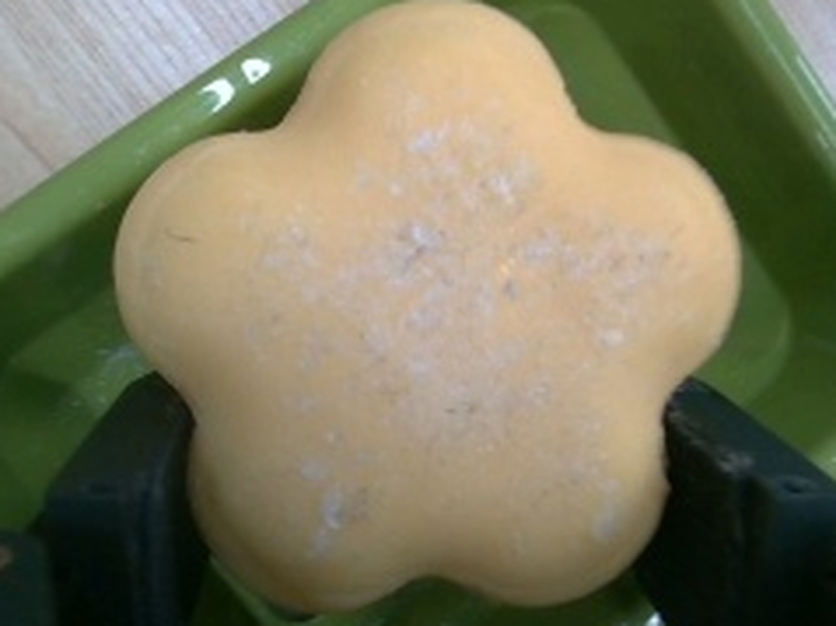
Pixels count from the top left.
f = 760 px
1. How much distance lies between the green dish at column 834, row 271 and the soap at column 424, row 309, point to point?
I get 79 mm.
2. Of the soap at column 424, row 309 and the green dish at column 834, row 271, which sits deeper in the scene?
The farther one is the green dish.
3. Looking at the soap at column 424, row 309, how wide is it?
roughly 60 mm
